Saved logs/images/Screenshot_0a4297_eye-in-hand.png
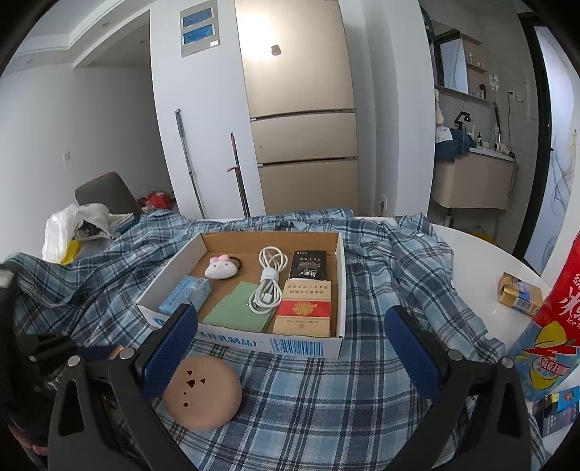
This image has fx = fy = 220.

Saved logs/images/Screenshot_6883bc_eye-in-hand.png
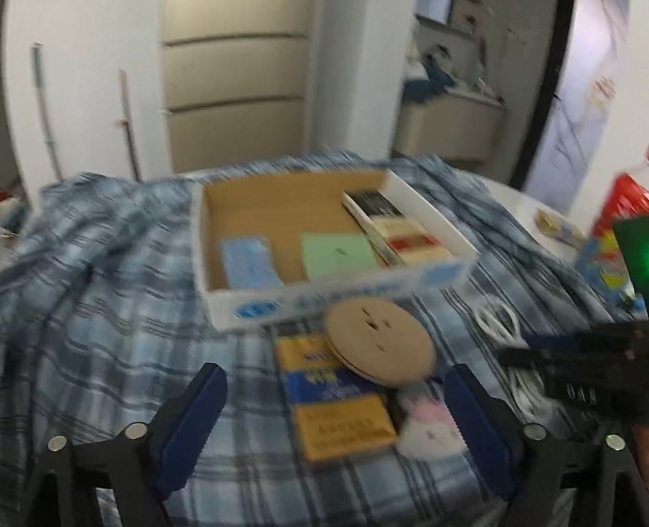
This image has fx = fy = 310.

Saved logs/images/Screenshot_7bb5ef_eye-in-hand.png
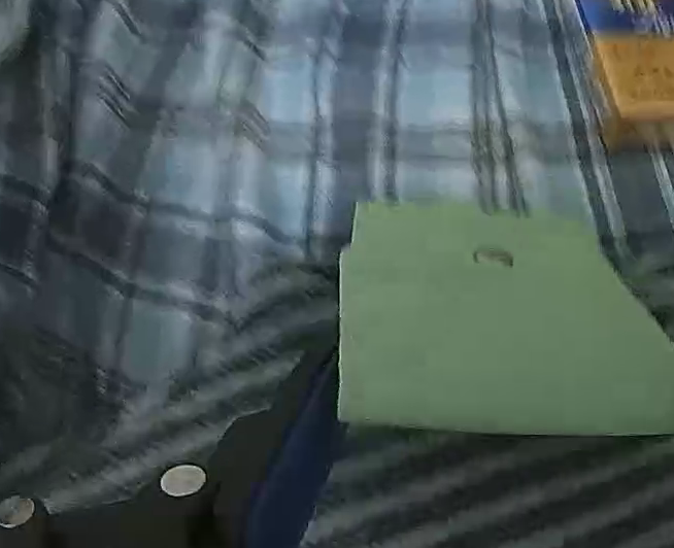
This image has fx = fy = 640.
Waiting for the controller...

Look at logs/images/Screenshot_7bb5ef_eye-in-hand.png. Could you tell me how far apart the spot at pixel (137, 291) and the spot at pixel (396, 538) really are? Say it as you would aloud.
twelve centimetres
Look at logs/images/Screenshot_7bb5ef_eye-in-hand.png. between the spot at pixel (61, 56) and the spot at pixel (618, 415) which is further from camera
the spot at pixel (61, 56)
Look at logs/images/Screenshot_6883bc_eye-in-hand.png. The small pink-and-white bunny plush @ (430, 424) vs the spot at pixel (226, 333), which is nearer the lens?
the small pink-and-white bunny plush @ (430, 424)
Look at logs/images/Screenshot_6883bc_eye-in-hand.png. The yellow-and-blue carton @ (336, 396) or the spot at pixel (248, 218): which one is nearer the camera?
the yellow-and-blue carton @ (336, 396)
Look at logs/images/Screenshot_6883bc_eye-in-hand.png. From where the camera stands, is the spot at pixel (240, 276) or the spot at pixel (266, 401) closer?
the spot at pixel (266, 401)
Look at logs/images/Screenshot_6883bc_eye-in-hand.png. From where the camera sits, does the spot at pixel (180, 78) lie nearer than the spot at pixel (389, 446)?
no
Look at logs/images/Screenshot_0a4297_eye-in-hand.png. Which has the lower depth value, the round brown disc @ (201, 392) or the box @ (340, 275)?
the round brown disc
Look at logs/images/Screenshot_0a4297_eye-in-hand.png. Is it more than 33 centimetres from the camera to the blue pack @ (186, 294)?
no
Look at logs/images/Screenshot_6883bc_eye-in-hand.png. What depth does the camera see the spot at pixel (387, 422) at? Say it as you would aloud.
sixteen centimetres
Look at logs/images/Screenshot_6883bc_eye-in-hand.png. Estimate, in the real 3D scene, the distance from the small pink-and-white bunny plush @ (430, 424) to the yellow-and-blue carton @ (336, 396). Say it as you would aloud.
six centimetres
